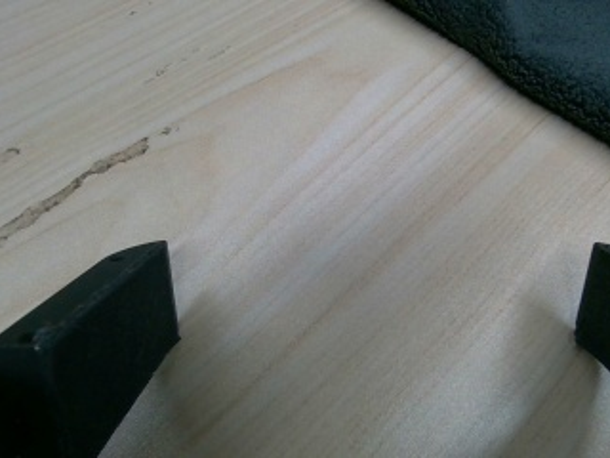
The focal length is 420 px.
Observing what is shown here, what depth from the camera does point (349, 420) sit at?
88 millimetres

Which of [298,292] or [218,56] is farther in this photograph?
[218,56]

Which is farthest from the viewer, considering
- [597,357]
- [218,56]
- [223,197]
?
[218,56]

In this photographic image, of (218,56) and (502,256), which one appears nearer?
(502,256)

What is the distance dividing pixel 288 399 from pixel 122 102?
0.103 meters

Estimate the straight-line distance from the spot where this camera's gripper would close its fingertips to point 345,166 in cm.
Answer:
2.7

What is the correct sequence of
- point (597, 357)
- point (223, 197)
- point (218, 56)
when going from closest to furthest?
1. point (597, 357)
2. point (223, 197)
3. point (218, 56)

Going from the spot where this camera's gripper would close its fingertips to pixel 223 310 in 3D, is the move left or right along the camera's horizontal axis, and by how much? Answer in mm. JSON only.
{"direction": "left", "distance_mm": 38}

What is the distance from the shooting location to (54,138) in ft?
0.425

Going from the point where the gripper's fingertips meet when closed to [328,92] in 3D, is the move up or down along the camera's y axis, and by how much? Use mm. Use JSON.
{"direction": "up", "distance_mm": 51}

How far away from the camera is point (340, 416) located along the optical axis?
3.50 inches

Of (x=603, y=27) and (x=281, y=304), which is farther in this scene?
(x=603, y=27)

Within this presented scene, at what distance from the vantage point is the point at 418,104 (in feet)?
0.415

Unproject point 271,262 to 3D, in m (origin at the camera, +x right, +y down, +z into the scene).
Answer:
(-0.008, 0.008, 0.106)

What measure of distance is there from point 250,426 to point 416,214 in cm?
6.5

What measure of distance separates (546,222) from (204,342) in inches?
3.63

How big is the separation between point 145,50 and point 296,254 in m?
0.093

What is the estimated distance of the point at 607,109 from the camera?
11.3cm

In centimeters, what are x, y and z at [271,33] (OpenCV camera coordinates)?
(-1.1, -6.8, 14.5)

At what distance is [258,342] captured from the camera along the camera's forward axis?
9.8 centimetres

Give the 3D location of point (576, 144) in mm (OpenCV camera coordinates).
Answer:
(81, -25, 116)

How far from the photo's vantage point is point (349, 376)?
0.303ft

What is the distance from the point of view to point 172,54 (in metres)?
0.143

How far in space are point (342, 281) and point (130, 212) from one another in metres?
0.060

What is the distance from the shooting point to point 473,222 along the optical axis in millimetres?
107

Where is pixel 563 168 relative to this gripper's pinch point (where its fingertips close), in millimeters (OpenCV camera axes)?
(55, -25, 0)

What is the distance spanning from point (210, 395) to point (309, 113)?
0.083 m
